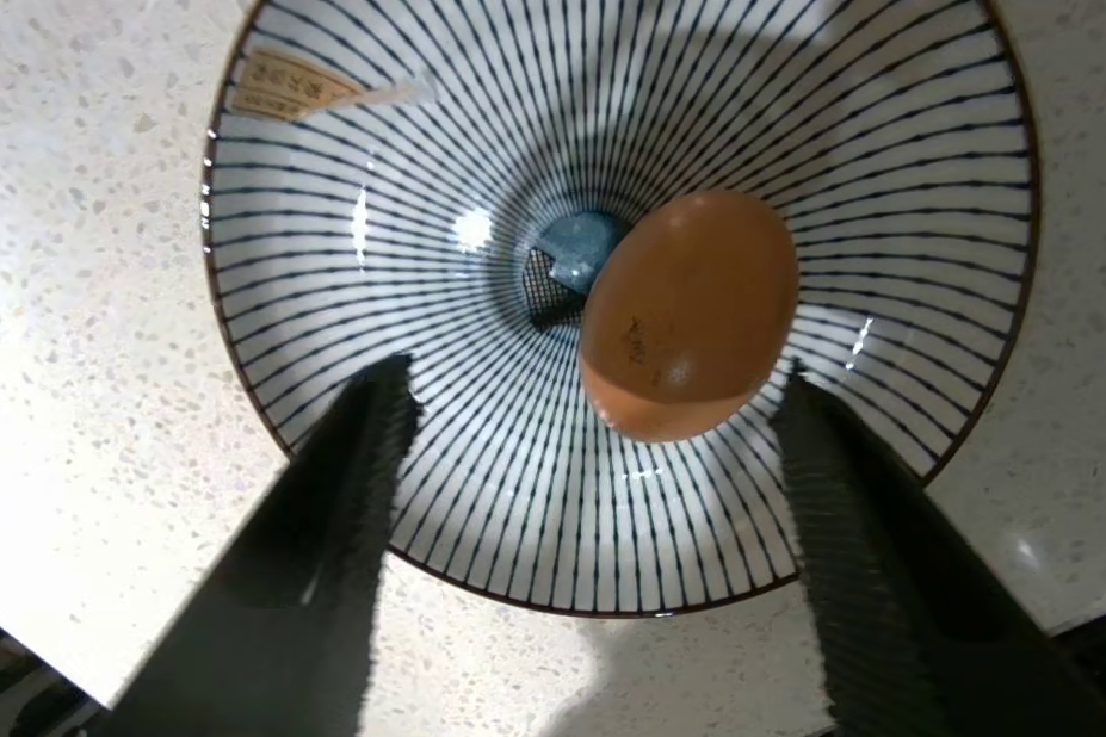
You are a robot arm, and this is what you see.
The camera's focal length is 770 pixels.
1. Determine whether the egg near 691,299 is narrower than 3 cm. Reply YES or NO.
NO.
